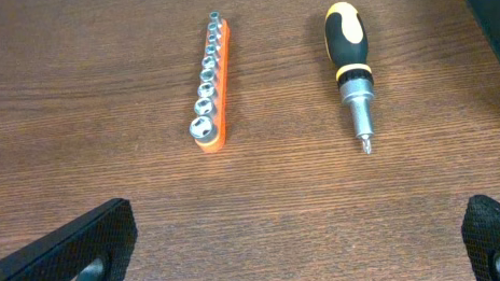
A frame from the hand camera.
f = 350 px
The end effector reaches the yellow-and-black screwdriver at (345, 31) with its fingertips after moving 3 cm to the right, 0 cm up and 17 cm forward.
